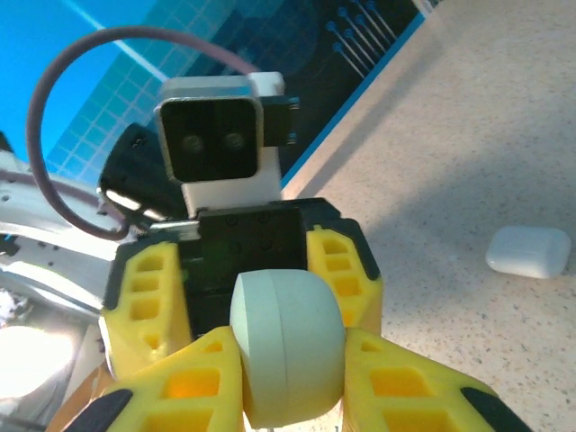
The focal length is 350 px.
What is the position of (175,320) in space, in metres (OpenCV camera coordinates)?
(-0.041, 0.036, 0.127)

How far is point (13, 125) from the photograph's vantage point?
64.5 cm

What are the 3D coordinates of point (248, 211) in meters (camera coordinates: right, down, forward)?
(-0.020, -0.004, 0.179)

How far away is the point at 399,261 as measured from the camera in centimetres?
41.1

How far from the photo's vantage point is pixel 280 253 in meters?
0.187

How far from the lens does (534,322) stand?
27.3 cm

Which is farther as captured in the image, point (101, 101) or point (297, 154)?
point (297, 154)

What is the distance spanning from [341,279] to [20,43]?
750 mm

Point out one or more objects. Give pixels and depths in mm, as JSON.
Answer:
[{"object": "white case", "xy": [529, 250], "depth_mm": 285}]

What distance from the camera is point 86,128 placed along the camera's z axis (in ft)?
2.231

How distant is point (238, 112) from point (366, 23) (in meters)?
0.749

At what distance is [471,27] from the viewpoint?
22.71 inches

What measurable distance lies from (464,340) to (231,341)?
0.945 ft

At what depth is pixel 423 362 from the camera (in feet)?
0.237

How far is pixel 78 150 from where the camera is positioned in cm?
69.0

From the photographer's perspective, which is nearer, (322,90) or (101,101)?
(101,101)

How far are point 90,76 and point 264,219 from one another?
649 millimetres

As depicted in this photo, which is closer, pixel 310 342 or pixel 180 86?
pixel 310 342
